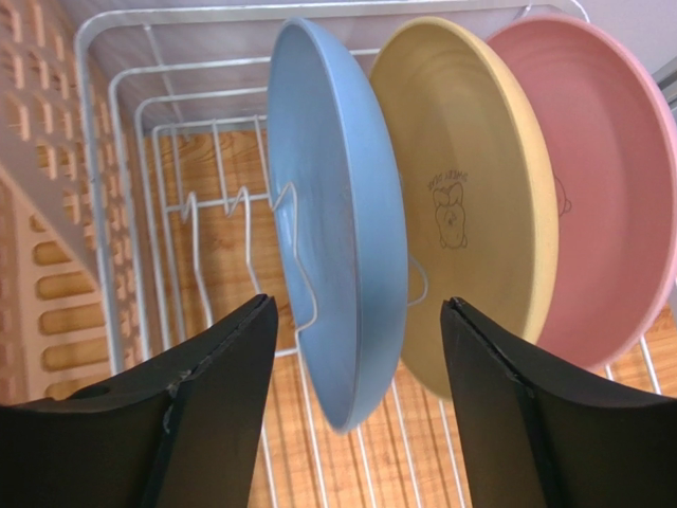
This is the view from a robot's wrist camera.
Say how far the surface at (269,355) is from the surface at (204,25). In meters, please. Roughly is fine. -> 0.22 m.
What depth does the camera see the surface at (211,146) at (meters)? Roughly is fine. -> 0.36 m.
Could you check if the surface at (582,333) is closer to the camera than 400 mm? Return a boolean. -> True
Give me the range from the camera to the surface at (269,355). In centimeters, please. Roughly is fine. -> 14 cm.
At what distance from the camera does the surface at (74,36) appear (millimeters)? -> 246 mm.
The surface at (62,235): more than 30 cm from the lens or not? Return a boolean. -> False
